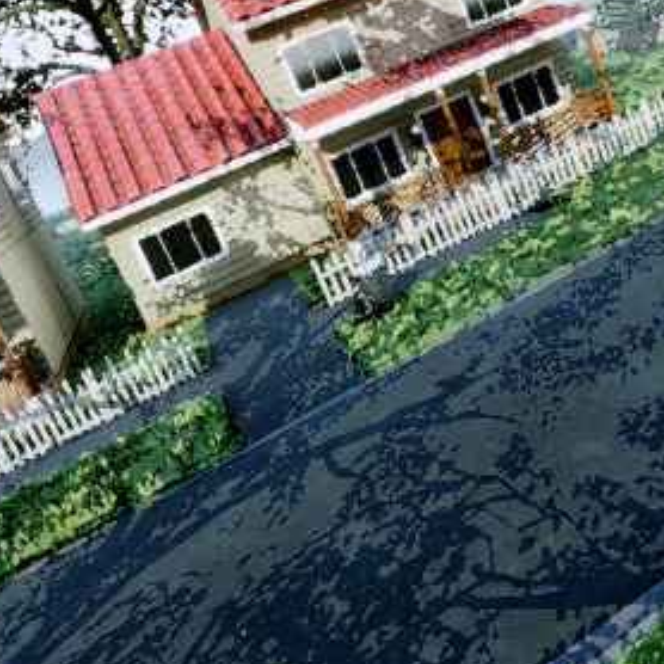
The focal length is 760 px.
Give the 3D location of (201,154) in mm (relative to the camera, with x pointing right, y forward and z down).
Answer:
(-3175, 19298, -4479)

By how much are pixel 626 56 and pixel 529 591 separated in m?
30.9

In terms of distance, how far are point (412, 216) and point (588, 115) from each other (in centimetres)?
636

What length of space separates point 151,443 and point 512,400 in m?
6.67

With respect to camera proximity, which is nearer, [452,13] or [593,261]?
[593,261]

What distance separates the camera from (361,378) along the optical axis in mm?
13010

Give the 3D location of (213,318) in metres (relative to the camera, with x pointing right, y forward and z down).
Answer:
(-2.72, 19.50, -0.46)

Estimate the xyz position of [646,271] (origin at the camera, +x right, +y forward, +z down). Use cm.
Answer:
(501, 1166, -93)

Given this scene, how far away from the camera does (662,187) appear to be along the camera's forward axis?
14.3 metres

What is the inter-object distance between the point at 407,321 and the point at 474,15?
9.95m

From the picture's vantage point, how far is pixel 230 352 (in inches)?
664

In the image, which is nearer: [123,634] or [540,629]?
[540,629]

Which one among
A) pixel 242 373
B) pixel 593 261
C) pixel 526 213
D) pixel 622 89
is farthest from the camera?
pixel 622 89

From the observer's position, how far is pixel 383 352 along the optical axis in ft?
44.0

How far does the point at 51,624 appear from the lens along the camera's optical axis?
10707 mm

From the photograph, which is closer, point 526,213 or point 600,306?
point 600,306

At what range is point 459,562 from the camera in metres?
7.99

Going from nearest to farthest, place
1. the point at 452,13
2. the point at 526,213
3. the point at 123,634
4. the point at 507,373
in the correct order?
the point at 123,634, the point at 507,373, the point at 526,213, the point at 452,13

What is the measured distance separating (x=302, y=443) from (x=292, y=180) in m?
9.92

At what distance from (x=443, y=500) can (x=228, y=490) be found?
3746 millimetres

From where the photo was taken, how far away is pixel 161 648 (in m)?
9.17

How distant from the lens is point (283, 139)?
19.3 metres

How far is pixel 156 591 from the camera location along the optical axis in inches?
403
